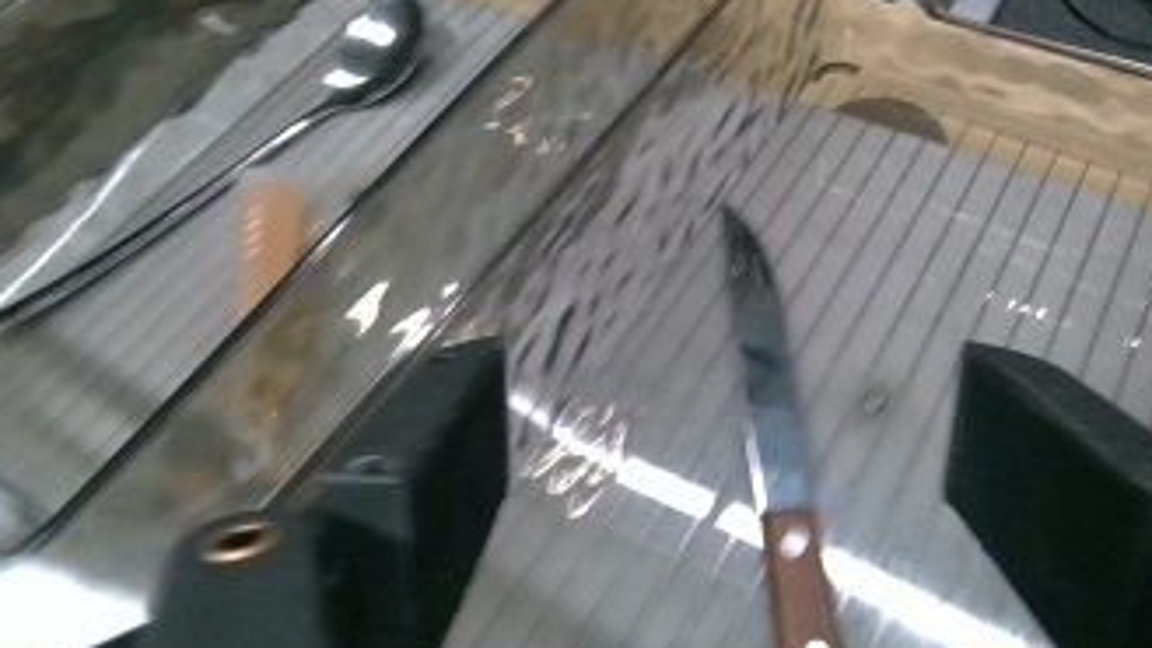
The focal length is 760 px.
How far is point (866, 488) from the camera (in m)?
0.200
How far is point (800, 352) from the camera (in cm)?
22.2
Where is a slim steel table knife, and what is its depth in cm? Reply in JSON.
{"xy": [807, 635], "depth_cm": 18.0}
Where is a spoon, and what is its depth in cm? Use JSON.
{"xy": [379, 57], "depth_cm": 28.3}
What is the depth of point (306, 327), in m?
0.165
